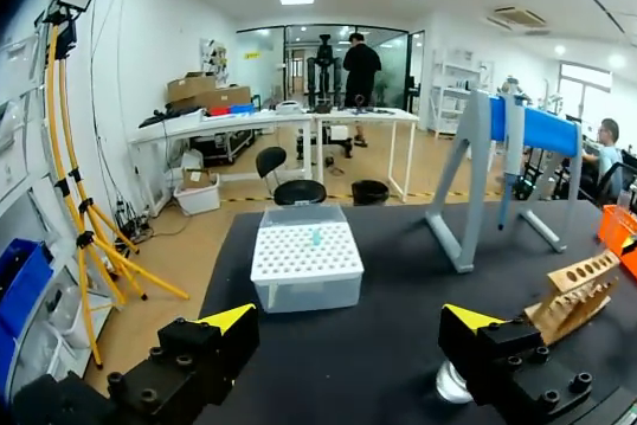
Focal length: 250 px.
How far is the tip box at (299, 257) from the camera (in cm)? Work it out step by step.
True span: about 13.0 cm
Endpoints: (251, 262), (357, 253)
Span in the image = sqrt((357 - 251)^2 + (262 - 253)^2) = 106 px
Distance = focal length * true span / span in the image = 250 * 13.0 / 106 = 30.7 cm
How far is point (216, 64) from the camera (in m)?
3.343
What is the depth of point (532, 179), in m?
1.907
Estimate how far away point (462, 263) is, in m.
0.362
